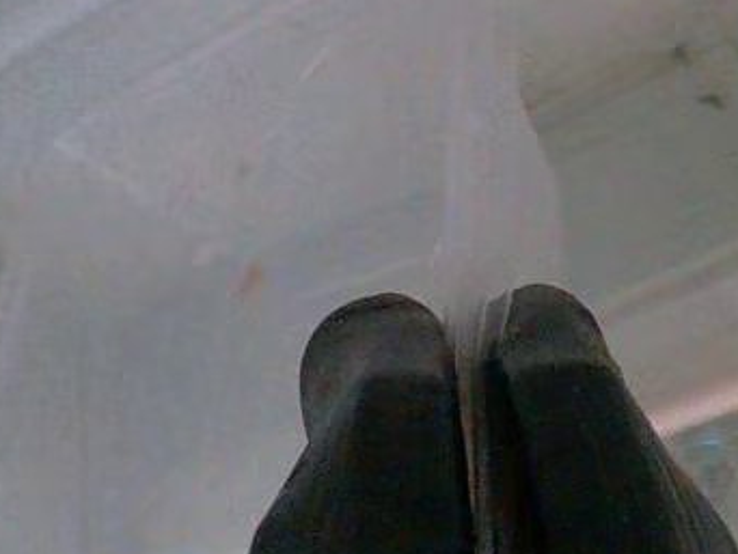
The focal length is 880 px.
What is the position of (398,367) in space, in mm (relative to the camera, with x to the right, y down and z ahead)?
(3, 8, 76)

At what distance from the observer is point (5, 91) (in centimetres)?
32.2

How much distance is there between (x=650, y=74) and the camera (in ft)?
1.26

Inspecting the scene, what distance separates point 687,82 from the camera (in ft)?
1.26

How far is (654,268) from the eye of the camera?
1.193 feet

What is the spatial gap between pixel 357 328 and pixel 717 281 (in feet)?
0.98

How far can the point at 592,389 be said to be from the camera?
0.232 ft

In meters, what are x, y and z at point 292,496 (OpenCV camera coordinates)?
(-0.006, 0.017, 0.067)

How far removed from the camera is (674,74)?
0.38 m

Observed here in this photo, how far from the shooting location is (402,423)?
0.07 meters

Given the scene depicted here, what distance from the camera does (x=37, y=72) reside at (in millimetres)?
316
